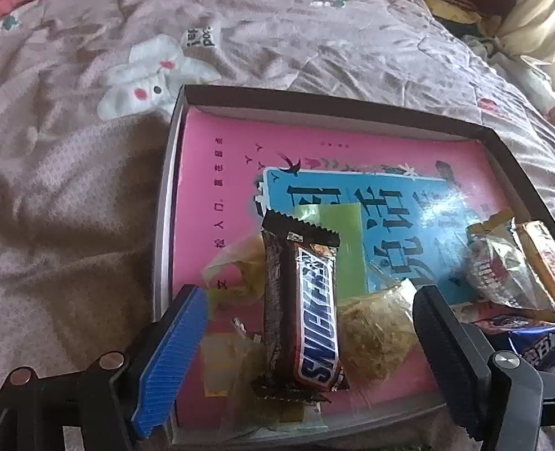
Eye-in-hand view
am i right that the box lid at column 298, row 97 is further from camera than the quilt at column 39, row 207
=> yes
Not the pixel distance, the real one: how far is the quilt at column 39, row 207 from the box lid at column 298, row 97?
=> 20.0 cm
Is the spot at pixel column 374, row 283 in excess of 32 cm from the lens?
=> no
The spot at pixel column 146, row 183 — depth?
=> 20.0 cm
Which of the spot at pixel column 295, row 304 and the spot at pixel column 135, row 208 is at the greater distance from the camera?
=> the spot at pixel column 135, row 208
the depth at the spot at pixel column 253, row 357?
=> 13.5 cm
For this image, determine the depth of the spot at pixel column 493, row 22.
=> 130.4 cm
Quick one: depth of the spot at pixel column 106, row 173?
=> 18.9 cm
